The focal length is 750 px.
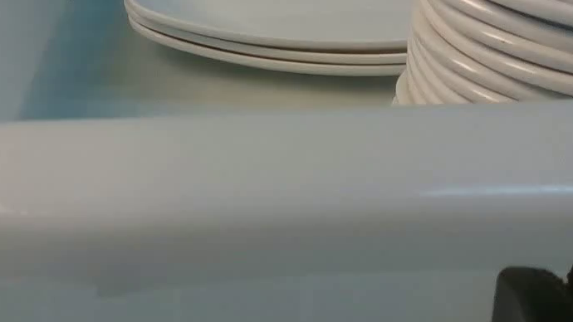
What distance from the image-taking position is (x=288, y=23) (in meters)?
0.418

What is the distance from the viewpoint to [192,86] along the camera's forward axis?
1.372 ft

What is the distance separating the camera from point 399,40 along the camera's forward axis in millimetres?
370

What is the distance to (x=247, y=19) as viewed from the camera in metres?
0.421

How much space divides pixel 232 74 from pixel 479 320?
0.294 meters

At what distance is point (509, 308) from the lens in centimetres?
10.8

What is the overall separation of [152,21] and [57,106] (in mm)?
71

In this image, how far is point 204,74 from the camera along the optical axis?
427 mm

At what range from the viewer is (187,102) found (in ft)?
1.337

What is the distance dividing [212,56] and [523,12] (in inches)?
8.91

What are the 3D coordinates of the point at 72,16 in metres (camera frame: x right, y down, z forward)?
(-0.142, -0.096, 0.490)

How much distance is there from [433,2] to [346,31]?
7.88 inches

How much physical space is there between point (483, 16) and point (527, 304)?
11.2 centimetres

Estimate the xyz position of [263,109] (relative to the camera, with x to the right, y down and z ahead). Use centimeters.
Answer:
(-1.2, -2.8, 40.0)

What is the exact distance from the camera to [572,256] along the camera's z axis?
0.433 ft

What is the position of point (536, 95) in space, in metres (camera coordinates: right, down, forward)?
(0.065, -0.017, 0.198)

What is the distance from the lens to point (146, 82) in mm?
423
